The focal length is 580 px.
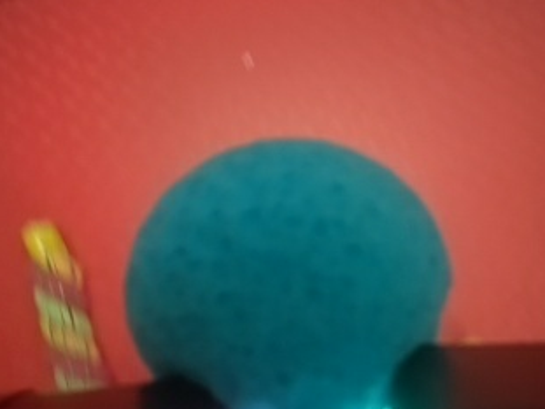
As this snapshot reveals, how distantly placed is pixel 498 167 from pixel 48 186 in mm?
179

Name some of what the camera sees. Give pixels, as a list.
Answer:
- blue ball [288, 265]

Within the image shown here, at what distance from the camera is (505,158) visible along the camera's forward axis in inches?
9.04

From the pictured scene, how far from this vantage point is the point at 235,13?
237 millimetres

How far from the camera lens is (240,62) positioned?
0.771ft

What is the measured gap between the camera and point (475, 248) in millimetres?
225

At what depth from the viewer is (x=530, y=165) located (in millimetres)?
229

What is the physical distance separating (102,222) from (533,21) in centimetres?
19.5

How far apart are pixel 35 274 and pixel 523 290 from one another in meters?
0.19

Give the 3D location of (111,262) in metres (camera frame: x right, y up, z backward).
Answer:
(-0.062, -0.022, -0.226)

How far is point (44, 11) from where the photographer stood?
0.24 m

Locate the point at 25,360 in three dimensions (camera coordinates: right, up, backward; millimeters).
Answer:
(-95, -59, -223)

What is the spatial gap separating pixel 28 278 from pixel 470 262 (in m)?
0.17

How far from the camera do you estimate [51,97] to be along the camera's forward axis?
0.767ft

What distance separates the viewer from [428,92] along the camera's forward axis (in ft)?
0.76
